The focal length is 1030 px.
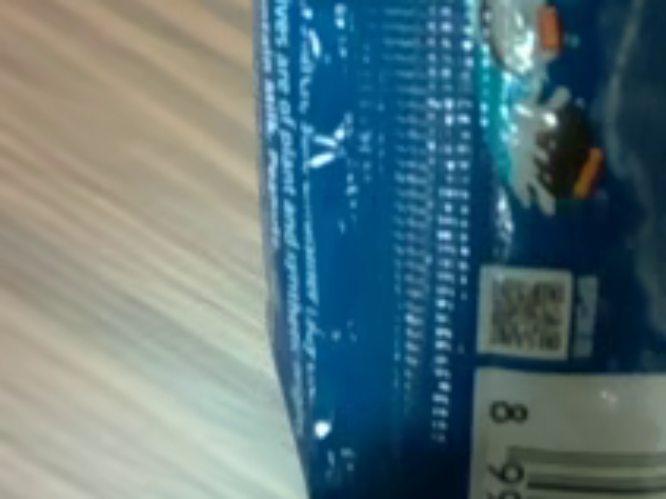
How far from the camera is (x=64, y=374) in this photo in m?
0.135

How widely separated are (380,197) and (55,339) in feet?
0.250

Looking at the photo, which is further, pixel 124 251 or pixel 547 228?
pixel 124 251

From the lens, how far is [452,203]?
0.219ft

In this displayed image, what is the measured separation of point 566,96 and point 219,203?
0.064 m

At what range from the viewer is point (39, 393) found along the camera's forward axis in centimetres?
13.7

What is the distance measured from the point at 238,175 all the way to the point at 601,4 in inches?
2.52

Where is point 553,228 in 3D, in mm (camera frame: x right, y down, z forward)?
(14, -1, 65)

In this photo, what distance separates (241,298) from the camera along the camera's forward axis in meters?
0.124

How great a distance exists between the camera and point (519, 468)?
0.230ft

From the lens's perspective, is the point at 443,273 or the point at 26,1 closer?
the point at 443,273

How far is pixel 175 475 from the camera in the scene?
0.135m

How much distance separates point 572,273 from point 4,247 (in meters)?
0.086

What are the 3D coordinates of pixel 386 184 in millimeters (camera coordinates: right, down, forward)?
(4, -4, 68)

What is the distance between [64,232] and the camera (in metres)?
0.129

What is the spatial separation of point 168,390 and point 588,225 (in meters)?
0.078

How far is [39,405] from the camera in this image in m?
0.138

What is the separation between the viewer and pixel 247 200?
0.120m

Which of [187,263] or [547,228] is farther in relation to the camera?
[187,263]

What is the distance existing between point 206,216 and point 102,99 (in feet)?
0.058

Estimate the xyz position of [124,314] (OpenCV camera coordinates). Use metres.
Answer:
(-0.024, 0.008, 0.130)
